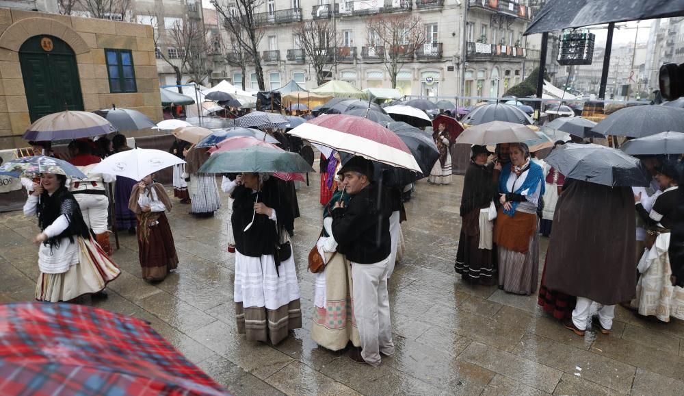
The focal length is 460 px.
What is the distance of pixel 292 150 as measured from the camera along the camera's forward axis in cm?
1023

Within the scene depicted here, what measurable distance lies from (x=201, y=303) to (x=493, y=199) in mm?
3562

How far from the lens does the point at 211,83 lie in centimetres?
4334

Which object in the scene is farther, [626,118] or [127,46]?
[127,46]

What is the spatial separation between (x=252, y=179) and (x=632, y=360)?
3.83 meters

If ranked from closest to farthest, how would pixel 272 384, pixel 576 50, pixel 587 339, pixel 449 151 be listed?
1. pixel 272 384
2. pixel 587 339
3. pixel 449 151
4. pixel 576 50

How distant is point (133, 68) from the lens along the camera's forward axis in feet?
40.5

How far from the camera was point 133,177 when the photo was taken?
4902mm

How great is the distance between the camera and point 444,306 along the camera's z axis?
519 centimetres

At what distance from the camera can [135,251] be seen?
6.85 metres

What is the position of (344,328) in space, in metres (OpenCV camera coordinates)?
(0.02, 1.16, 4.07)

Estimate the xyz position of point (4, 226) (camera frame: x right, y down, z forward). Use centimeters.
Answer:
(-588, 49, 794)

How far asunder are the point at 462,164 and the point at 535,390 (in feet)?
32.1

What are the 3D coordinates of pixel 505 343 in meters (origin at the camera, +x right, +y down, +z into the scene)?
(1.59, 1.41, 4.44)

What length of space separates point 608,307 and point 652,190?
1648mm

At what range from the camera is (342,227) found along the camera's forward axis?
363 centimetres

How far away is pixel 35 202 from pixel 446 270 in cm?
492

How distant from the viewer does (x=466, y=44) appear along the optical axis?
32312 mm

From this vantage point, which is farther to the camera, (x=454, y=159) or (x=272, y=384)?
(x=454, y=159)

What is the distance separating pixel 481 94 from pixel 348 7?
40.2 feet

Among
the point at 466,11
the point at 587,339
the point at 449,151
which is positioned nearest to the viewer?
the point at 587,339

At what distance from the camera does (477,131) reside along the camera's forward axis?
5242 mm

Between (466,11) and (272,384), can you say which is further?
(466,11)
